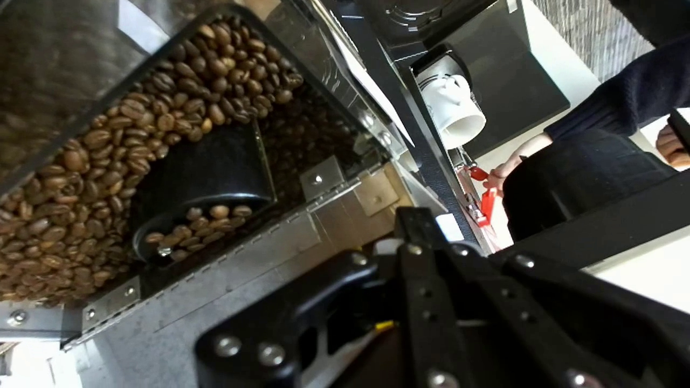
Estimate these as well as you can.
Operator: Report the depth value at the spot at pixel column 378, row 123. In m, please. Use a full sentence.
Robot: In camera coordinates, the spot at pixel column 378, row 123 has a depth of 0.197 m.
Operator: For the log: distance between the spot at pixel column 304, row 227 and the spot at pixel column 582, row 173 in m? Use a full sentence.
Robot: The spot at pixel column 582, row 173 lies at a distance from the spot at pixel column 304, row 227 of about 0.280 m.
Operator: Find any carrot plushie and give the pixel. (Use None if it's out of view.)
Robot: None
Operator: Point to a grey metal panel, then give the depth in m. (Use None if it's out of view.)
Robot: column 162, row 329, 0.245 m
